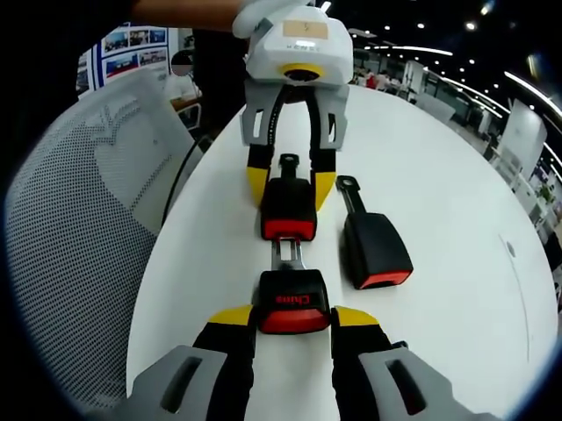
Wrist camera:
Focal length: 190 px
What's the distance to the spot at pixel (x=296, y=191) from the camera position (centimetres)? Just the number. 18.5
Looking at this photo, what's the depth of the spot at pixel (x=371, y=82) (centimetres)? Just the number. 297.9
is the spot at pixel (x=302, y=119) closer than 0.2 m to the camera Nope.
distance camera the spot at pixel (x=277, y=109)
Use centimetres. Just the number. 14.8
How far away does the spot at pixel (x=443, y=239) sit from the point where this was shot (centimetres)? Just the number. 18.1
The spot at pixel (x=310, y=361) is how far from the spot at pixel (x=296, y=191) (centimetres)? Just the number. 15.3
